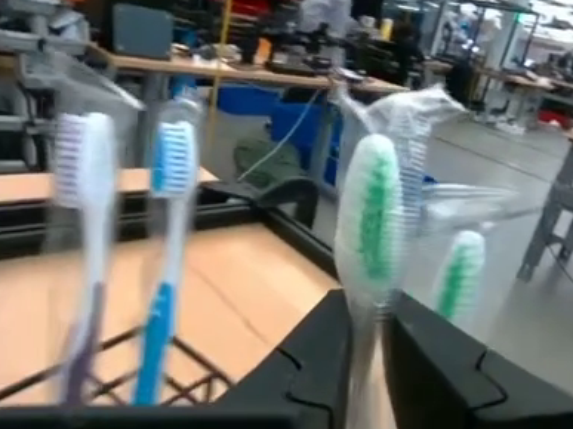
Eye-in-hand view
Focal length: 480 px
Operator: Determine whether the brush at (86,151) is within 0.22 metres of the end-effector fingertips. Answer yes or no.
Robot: Yes
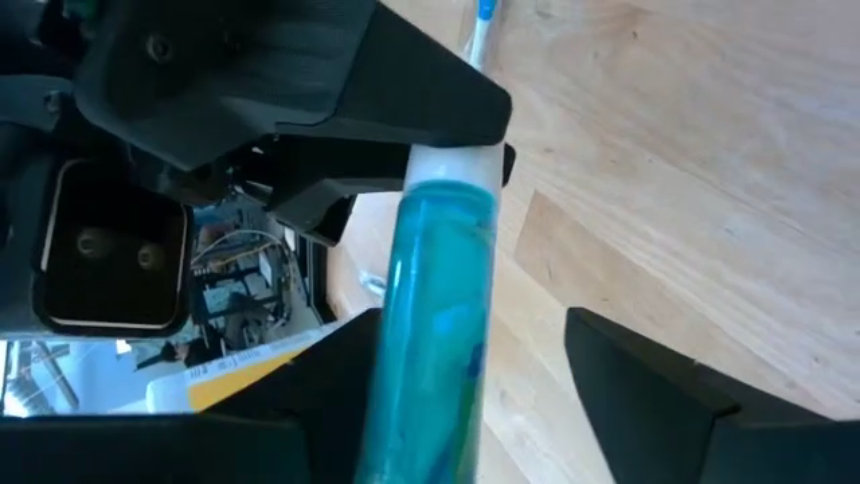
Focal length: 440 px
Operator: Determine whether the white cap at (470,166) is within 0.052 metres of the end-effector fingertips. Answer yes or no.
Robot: Yes
